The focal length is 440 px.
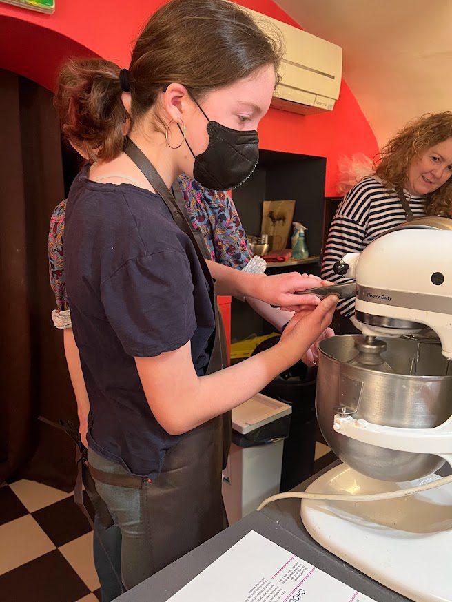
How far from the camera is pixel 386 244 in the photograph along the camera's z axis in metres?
0.63

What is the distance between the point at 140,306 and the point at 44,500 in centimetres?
190

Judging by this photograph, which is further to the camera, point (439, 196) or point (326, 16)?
point (326, 16)

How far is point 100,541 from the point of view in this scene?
956 mm

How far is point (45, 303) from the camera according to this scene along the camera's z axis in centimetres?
204

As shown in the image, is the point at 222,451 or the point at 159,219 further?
the point at 222,451

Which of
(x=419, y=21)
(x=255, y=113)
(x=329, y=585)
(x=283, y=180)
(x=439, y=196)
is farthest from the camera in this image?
(x=283, y=180)

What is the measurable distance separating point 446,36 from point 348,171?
809 millimetres

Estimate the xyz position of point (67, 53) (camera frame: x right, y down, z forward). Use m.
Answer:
(-0.56, -0.88, 1.56)

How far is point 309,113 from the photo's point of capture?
2459 millimetres

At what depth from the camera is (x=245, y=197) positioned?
291 centimetres

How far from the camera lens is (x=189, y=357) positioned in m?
0.69

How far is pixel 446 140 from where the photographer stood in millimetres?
1676

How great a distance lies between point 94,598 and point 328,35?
2879 mm

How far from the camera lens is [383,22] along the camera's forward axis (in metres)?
2.24

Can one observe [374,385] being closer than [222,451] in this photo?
Yes

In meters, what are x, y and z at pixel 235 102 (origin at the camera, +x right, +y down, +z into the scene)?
(0.02, -0.33, 0.74)

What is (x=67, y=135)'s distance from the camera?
33.8 inches

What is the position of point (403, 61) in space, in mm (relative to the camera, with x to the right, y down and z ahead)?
(987, -1333, 2449)

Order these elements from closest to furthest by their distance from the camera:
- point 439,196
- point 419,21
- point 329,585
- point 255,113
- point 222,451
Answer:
point 329,585 → point 255,113 → point 222,451 → point 439,196 → point 419,21

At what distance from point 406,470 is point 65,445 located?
189 cm

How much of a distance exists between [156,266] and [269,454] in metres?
1.33

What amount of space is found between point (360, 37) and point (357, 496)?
247 cm
